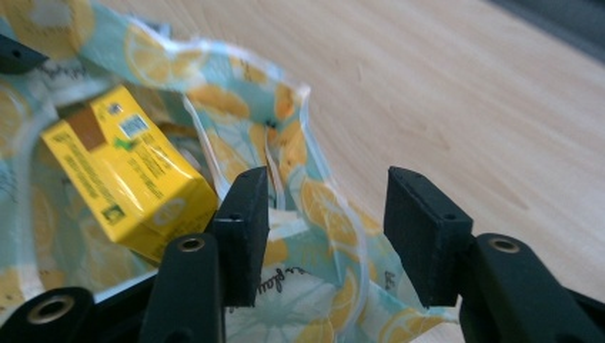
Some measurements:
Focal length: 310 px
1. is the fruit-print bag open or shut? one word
open
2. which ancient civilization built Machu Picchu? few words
the Inca
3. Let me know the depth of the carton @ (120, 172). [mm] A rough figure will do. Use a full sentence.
The range from the camera to the carton @ (120, 172) is 123 mm.
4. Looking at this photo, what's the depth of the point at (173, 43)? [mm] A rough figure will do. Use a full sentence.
The point at (173, 43) lies at roughly 172 mm from the camera.
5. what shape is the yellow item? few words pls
rectangular box
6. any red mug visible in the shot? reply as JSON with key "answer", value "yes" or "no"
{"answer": "no"}
